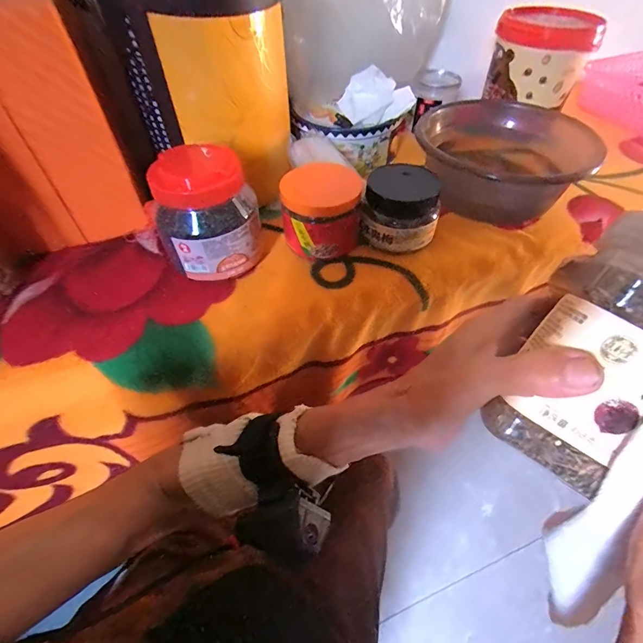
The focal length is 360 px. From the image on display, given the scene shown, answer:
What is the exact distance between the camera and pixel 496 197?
0.474 meters

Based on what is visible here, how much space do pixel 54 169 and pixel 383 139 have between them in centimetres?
47.3

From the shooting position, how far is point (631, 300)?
15.6 centimetres

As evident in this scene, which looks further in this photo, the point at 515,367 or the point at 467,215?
the point at 467,215

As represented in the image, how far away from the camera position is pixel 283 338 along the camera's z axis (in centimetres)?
43.0

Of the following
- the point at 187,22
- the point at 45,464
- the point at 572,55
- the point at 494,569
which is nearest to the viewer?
the point at 187,22

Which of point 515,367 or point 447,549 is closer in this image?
point 515,367

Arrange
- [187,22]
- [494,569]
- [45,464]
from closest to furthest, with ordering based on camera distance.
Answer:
[187,22]
[45,464]
[494,569]

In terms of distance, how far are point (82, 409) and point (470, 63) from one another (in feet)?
3.236

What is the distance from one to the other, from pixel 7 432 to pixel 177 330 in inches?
7.71

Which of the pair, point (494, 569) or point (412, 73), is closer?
point (412, 73)

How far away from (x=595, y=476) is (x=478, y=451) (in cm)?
101.5

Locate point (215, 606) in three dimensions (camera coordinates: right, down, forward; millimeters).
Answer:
(-116, 314, 398)

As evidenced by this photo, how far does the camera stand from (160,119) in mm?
456

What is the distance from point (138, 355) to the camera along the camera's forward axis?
38.5 cm

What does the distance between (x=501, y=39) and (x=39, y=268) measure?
2.643ft

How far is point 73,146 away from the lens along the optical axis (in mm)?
442

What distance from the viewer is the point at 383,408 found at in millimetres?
223

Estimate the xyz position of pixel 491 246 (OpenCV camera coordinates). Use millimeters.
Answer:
(227, -100, 484)

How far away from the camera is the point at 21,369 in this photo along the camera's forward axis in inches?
14.33

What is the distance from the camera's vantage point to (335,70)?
25.71 inches

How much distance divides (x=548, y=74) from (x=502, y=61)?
80 millimetres

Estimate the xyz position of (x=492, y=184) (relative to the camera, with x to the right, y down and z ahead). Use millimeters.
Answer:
(221, -178, 468)
